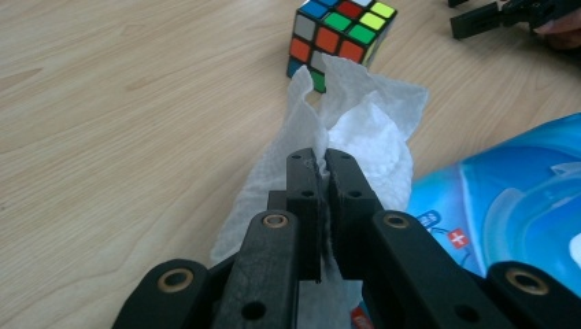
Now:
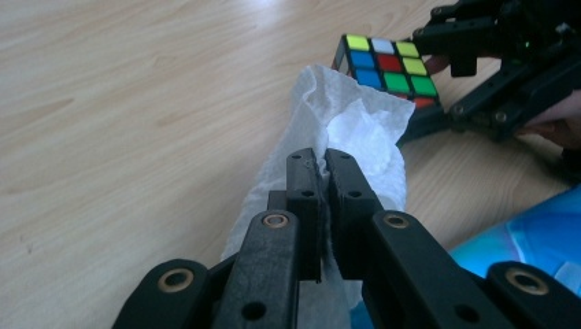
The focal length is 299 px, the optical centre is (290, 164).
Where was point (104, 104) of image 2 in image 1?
[73, 72]
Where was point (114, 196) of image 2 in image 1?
[84, 157]
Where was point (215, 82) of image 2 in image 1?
[185, 48]
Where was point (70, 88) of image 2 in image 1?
[39, 58]
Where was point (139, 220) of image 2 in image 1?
[108, 177]
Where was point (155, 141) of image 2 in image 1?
[124, 105]
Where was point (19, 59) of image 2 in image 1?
out of view
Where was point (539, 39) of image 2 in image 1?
out of view
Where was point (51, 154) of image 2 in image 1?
[21, 120]
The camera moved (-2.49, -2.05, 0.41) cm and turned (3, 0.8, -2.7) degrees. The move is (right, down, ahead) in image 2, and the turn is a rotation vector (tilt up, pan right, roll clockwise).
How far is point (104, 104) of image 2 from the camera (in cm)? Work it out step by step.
Match in image 1: (73, 72)
Lens distortion: small
Corrected for the turn = (73, 72) rotated by (-3, -0.8, 2.7) degrees = (74, 78)
Shift in x = 74 - 104 = -30 px
Pixels from centre = 74 - 290 = -216 px
Depth = (focal length * move right - pixels from centre * move ahead) / shift = (299 * (-2.49) - (-216) * 0.41) / (-30) = (-744.51 - (-88.56)) / (-30) = -655.95 / (-30) = 21.9 cm
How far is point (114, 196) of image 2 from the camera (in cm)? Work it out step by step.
Match in image 1: (84, 157)
Lens distortion: small
Corrected for the turn = (84, 157) rotated by (-3, -0.8, 2.7) degrees = (78, 163)
Shift in x = 78 - 114 = -36 px
Pixels from centre = 78 - 290 = -212 px
Depth = (focal length * move right - pixels from centre * move ahead) / shift = (299 * (-2.49) - (-212) * 0.41) / (-36) = (-744.51 - (-86.92)) / (-36) = -657.59 / (-36) = 18.3 cm
